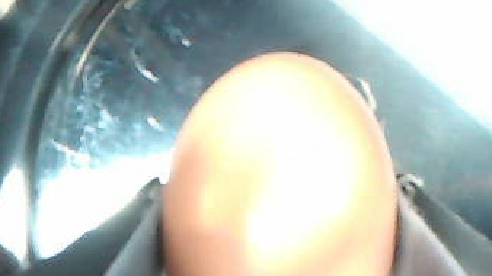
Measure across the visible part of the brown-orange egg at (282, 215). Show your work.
Real size ~ 4.0 cm
Edges: (162, 215), (396, 215)
Size in pixels = 396 - 162 = 234 px
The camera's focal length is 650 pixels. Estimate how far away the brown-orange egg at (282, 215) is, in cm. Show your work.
Distance = focal length * real size / size in pixels = 650 * 4.0 / 234 = 11.1 cm
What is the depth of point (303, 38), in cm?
16.6
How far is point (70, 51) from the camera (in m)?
0.16
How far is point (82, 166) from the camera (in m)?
0.17
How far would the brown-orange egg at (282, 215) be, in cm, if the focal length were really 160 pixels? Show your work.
Distance = focal length * real size / size in pixels = 160 * 4.0 / 234 = 2.7 cm
